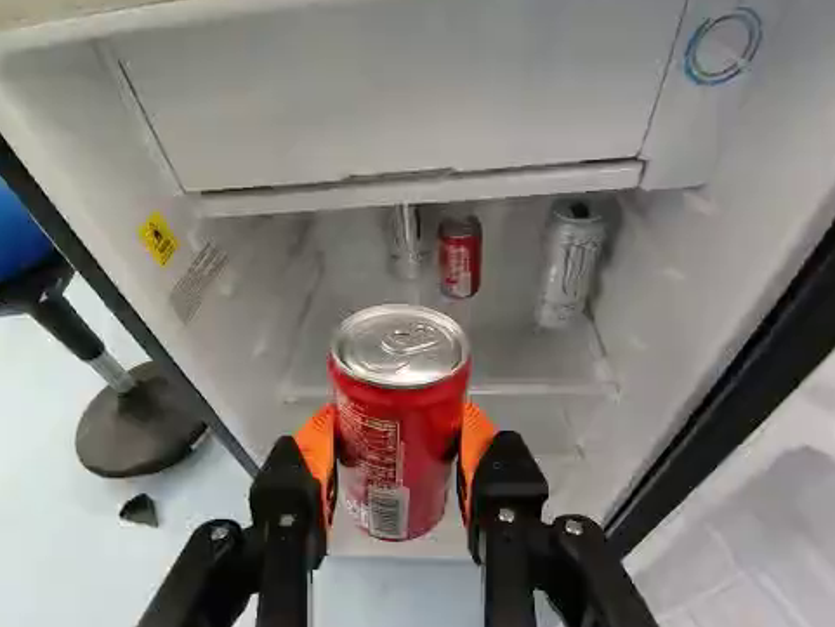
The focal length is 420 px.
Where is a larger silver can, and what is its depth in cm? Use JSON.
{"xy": [573, 237], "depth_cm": 43.0}
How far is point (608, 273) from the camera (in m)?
0.47
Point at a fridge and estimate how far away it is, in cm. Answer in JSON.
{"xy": [726, 91], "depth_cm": 24.9}
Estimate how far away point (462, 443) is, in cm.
15.7
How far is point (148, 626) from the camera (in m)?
0.10
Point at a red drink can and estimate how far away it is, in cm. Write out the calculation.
Location: (387, 442)
Endpoints: (337, 422), (460, 422)
Apparent size = 460 - 337 = 123 px
Real size ≈ 4.0 cm
Distance = focal length · real size / apparent size = 420 · 4.0 / 123 = 13.7 cm
